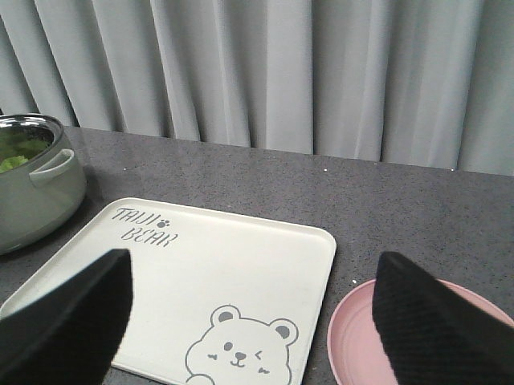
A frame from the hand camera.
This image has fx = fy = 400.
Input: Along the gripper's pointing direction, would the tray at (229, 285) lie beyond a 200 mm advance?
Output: yes
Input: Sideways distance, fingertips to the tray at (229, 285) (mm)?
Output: The arm's lateral step to align the jaws with the tray at (229, 285) is 32 mm left.
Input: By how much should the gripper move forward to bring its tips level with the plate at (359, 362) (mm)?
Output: The plate at (359, 362) lies ahead of the gripper tips, along the gripper axis, by 213 mm.
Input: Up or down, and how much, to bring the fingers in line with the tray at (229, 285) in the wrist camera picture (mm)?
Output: The vertical component of the tray at (229, 285)'s offset from the gripper axis, in the wrist image, is 237 mm down.
